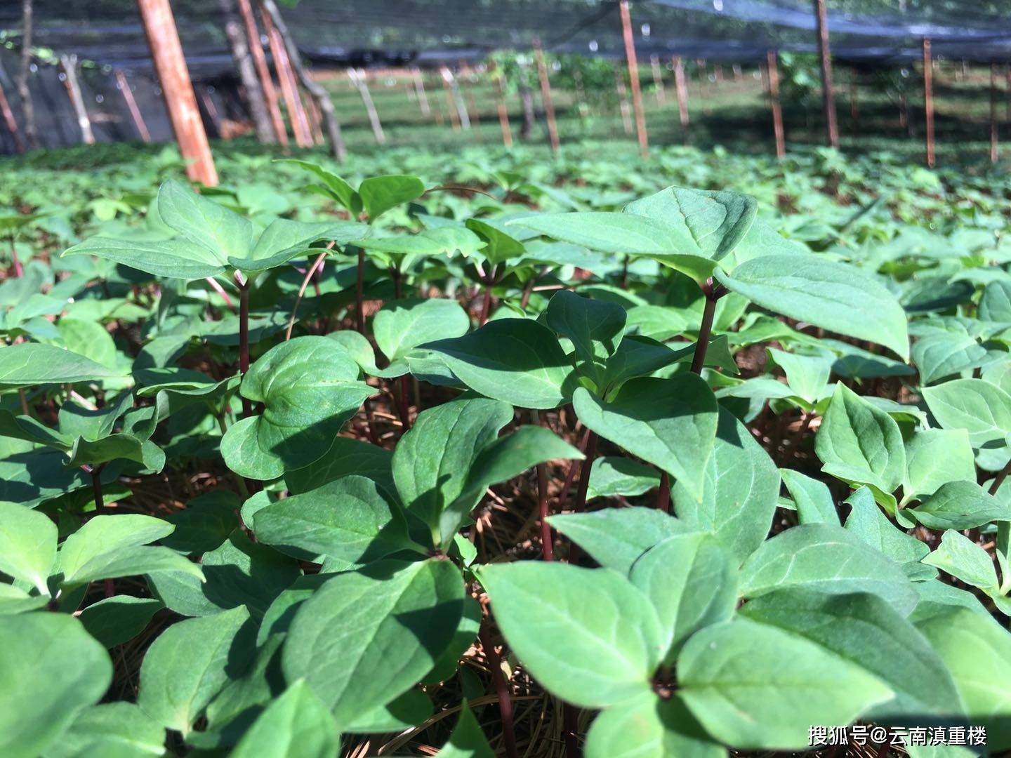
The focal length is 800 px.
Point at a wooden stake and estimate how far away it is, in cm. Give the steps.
Position in the image: (287, 84)
Edges: (266, 13), (307, 147)
Span in pixels = √((307 - 266)² + (147 - 13)²) = 140 px
Real span ≈ 78.3 cm
Distance from the camera = focal length × real span / span in pixels = 800 × 78.3 / 140 = 447.4 cm
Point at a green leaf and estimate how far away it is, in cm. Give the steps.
Position in the image: (866, 646)
Edges: (769, 594), (960, 702)
Span in pixels = √((960 - 769)² + (702 - 594)²) = 219 px
Real span ≈ 7.1 cm
Distance from the camera = focal length × real span / span in pixels = 800 × 7.1 / 219 = 25.9 cm
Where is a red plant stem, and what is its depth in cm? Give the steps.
Position in the image: (243, 339)
Edges: (243, 279), (246, 417)
Span in pixels = √((246 - 243)² + (417 - 279)²) = 138 px
Real span ≈ 7.0 cm
Distance from the camera = focal length × real span / span in pixels = 800 × 7.0 / 138 = 40.6 cm
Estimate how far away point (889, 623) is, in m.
0.259
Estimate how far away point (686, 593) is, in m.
0.271
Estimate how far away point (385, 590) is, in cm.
28.3
